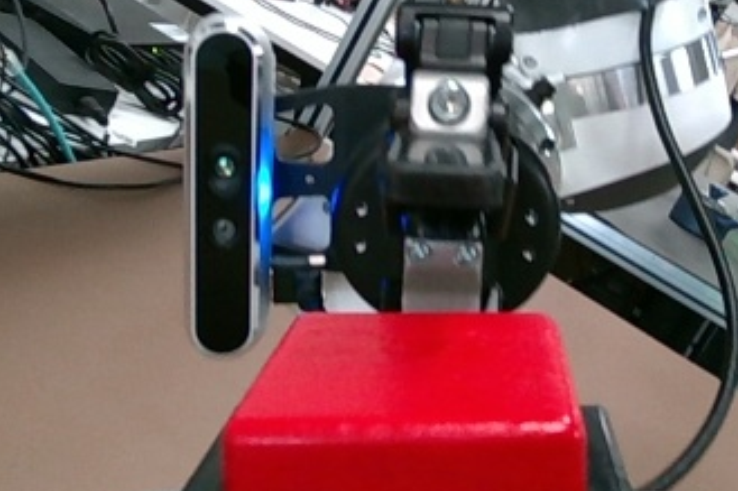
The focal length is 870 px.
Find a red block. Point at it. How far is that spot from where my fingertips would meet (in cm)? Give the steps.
Where the fingertips would meet: pixel (419, 450), depth ~ 16.4 cm
Red block: pixel (404, 449), depth ~ 11.6 cm
Forward = object depth - fingertip depth = 11.6 - 16.4 = -4.8 cm
Right of the fingertips ~ 0.1 cm
Down from the fingertips ~ -1.8 cm
Distance = sqrt(forward**2 + right**2 + down**2) = sqrt((-4.8)**2 + 0.1**2 + (-1.8)**2) = 5.1 cm
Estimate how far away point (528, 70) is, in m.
0.410
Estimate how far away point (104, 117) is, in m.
0.938
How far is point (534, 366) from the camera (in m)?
0.138
